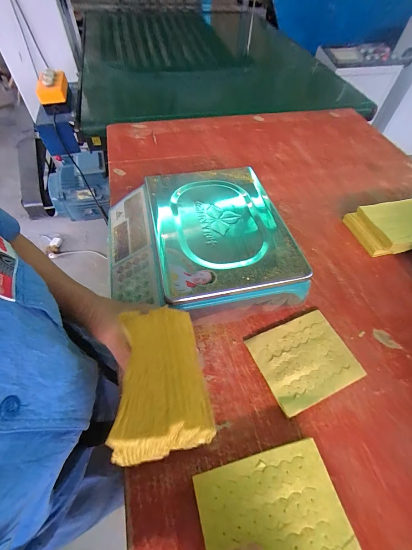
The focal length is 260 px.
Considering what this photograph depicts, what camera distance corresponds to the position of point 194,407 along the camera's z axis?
0.229 m

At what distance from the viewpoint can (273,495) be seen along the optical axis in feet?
0.995

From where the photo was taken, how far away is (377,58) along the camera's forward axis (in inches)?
79.52

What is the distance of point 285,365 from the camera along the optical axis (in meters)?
0.414

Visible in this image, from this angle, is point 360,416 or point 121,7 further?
point 121,7

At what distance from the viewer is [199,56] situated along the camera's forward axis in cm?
189.0

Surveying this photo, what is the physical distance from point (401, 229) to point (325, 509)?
0.520 m

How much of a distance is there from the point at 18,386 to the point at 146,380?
0.322 ft

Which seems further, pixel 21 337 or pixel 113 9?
pixel 113 9

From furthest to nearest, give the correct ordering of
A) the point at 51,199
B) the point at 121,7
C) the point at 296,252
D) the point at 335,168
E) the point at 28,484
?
the point at 121,7
the point at 51,199
the point at 335,168
the point at 296,252
the point at 28,484

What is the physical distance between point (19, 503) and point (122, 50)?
2.608 m

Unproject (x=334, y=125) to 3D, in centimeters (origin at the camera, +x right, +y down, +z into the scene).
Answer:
(45.7, -53.2, 92.4)

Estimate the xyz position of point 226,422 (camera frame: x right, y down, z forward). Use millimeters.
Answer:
(29, 208, 368)

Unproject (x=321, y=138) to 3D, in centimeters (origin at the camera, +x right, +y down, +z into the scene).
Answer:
(37.7, -44.8, 85.3)

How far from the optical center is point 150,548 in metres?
0.291

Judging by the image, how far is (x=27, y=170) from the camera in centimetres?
144.6

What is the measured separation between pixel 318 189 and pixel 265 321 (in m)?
0.434

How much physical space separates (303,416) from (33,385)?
0.345m

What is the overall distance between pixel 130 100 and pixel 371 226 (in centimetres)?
109.7

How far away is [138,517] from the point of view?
1.004 feet

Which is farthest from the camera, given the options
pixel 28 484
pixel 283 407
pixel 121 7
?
pixel 121 7

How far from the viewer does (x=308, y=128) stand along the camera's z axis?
2.946ft

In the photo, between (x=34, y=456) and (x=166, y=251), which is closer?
(x=34, y=456)
